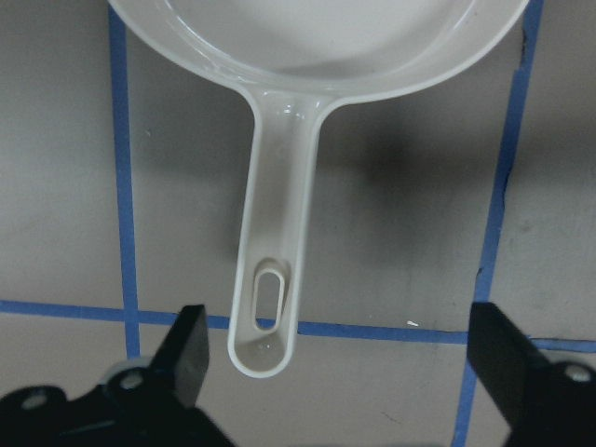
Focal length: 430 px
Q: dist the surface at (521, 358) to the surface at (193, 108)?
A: around 9.0 inches
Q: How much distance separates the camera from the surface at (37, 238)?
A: around 11.3 inches
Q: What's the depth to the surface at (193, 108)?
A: around 10.6 inches
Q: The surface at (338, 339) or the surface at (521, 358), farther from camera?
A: the surface at (338, 339)
